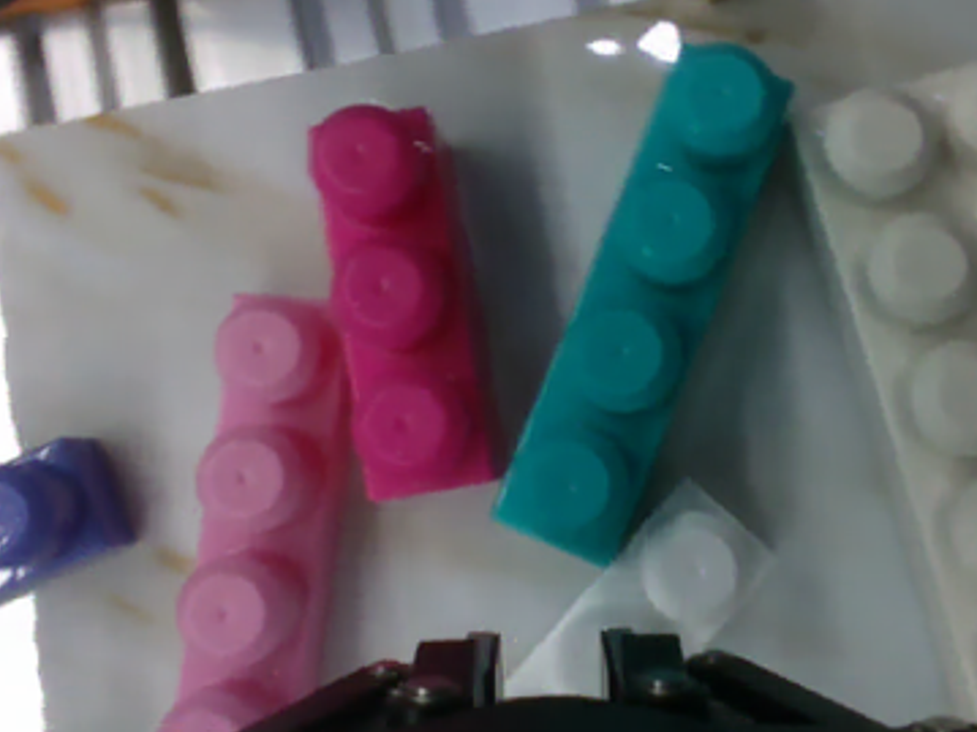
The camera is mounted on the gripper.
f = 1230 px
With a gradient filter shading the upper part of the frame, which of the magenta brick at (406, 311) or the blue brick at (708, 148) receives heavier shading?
The blue brick.
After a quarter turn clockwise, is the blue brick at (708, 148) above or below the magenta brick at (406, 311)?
Below.
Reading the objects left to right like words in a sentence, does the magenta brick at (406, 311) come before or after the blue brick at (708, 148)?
Before.
